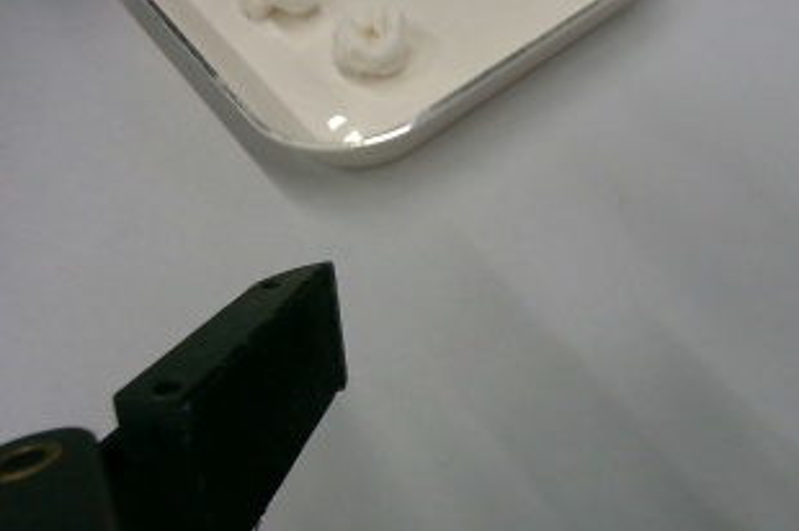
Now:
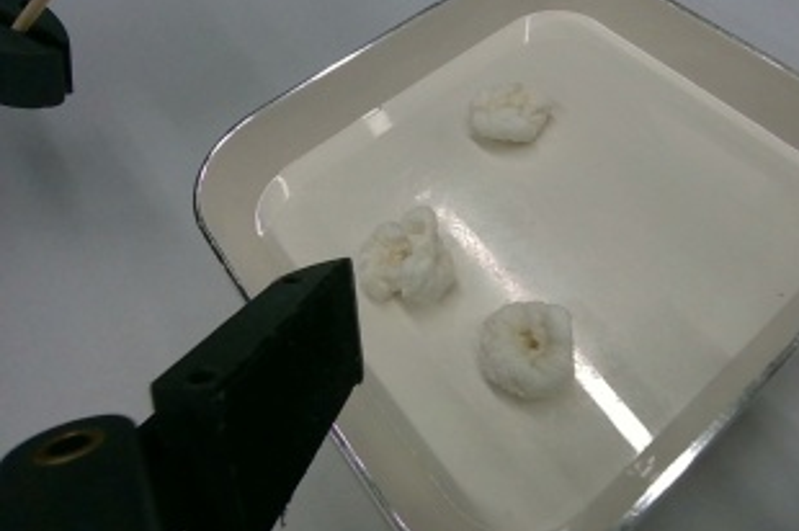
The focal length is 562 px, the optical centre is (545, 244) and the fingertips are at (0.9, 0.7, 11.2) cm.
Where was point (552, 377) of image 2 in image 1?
[387, 52]
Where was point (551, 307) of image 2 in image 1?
[389, 8]
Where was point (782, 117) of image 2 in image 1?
out of view
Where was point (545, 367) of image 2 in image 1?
[382, 46]
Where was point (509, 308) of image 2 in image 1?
[357, 12]
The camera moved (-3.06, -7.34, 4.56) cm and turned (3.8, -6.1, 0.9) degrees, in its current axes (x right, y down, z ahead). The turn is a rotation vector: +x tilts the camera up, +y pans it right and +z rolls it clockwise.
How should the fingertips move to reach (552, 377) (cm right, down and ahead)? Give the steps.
Match in image 1: (387, 52)
Lens distortion: small
Corrected for the turn = (387, 52) rotated by (-3.8, 6.1, -0.9) degrees = (450, 99)
Disparity in y = 99 - 377 = -278 px
Pixels from centre = 99 - 244 = -145 px
Depth = (focal length * move down - pixels from centre * move ahead) / disparity = (562 * (-7.34) - (-145) * 4.56) / (-278) = (-4125.08 - (-661.2)) / (-278) = -3463.88 / (-278) = 12.5 cm
Right of the camera = (x - centre x) * depth / focal length = (552 - 545) * 12.5 / 562 = 0.2 cm
Down from the camera = (y - centre y) * depth / focal length = (377 - 244) * 12.5 / 562 = 3.0 cm
Offset = (right, down, depth) - fingertips = (0.2, 3.0, 12.5) - (0.9, 0.7, 11.2) = (-0.7, 2.3, 1.3) cm
Would the fingertips close on that exact spot? no
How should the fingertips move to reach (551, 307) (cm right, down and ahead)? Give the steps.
Match in image 1: (389, 8)
Lens distortion: small
Corrected for the turn = (389, 8) rotated by (-3.8, 6.1, -0.9) degrees = (452, 57)
Disparity in y = 57 - 307 = -250 px
Pixels from centre = 57 - 244 = -187 px
Depth = (focal length * move down - pixels from centre * move ahead) / disparity = (562 * (-7.34) - (-187) * 4.56) / (-250) = (-4125.08 - (-852.72)) / (-250) = -3272.36 / (-250) = 13.1 cm
Right of the camera = (x - centre x) * depth / focal length = (551 - 545) * 13.1 / 562 = 0.1 cm
Down from the camera = (y - centre y) * depth / focal length = (307 - 244) * 13.1 / 562 = 1.5 cm
Offset = (right, down, depth) - fingertips = (0.1, 1.5, 13.1) - (0.9, 0.7, 11.2) = (-0.8, 0.8, 1.9) cm
Would the fingertips close on that exact spot? no
